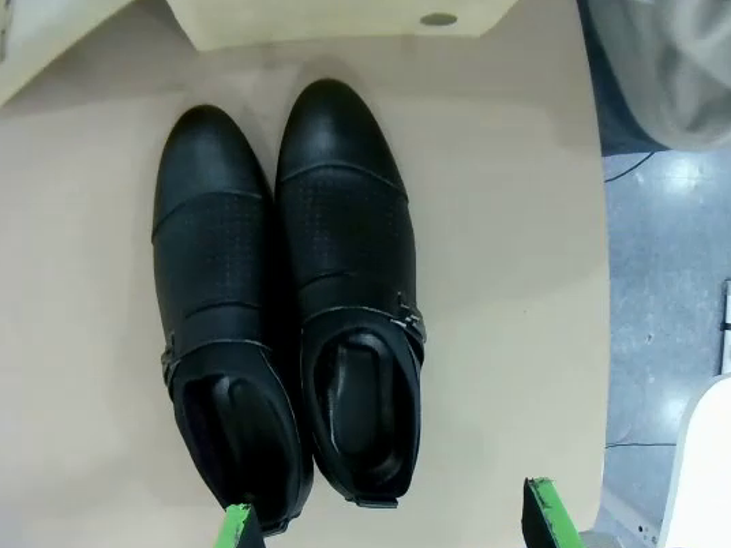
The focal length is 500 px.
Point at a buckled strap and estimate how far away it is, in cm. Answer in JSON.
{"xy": [336, 292], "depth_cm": 25.9}
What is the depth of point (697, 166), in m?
1.309
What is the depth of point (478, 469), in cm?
39.1
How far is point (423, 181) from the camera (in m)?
0.344
